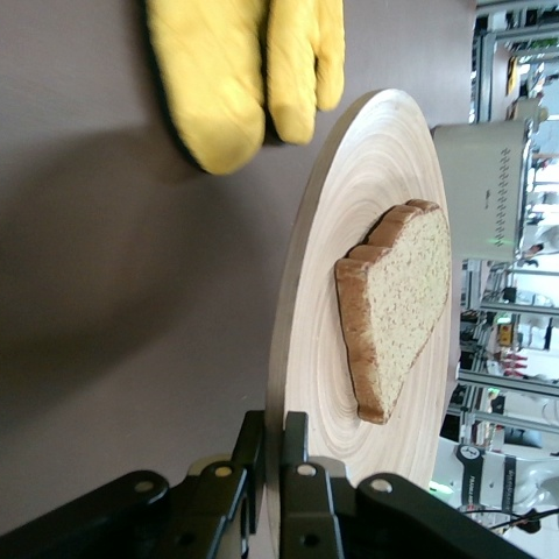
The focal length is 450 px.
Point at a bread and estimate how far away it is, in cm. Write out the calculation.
Pixel: (394, 276)
Edge pixels: (393, 207), (393, 410)
Size in the image = 410 - 207 = 203 px
Real size ≈ 13.0 cm
Distance = focal length * real size / size in the image = 450 * 13.0 / 203 = 28.8 cm
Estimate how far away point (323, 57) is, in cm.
38.7
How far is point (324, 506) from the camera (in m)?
0.101
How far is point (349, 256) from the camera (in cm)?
25.1
